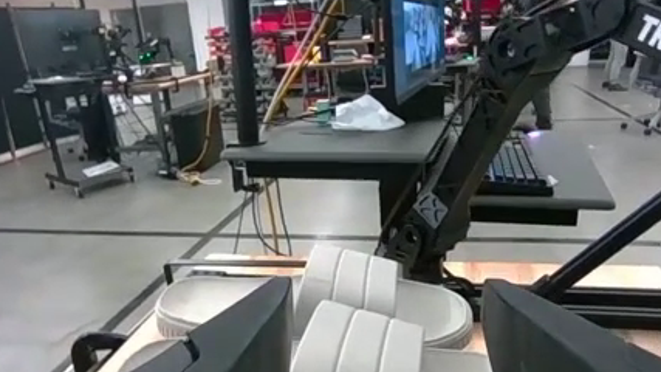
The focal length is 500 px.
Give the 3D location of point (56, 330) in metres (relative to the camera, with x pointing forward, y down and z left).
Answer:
(2.309, 0.671, 1.267)

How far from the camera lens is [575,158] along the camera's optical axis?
1.11m

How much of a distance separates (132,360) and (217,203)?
3501mm

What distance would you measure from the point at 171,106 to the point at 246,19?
12.521ft

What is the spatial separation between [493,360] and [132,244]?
11.055ft

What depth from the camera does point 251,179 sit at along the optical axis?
1.16 m

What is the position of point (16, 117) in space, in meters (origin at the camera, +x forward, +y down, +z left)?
(4.934, -0.662, 3.036)

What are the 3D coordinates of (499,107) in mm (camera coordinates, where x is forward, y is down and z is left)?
(505, -78, -170)

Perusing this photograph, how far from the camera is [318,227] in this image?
10.540ft

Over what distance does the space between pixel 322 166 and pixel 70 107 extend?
4137mm

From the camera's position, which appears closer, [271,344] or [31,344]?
[271,344]

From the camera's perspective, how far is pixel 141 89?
14.865 feet

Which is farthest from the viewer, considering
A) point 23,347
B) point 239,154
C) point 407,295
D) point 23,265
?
point 23,265

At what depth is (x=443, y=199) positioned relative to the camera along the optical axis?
1.909 ft

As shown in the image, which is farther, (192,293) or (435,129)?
(435,129)

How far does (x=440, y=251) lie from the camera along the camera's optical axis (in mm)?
617

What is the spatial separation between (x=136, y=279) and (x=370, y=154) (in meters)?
2.15

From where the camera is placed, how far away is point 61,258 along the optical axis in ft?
10.09

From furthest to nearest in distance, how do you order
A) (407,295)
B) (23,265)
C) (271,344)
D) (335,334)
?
(23,265)
(407,295)
(335,334)
(271,344)

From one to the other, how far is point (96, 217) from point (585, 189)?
3.54 m

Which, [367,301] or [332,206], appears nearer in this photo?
[367,301]

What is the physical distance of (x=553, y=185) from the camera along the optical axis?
94.5cm

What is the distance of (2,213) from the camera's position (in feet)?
12.81
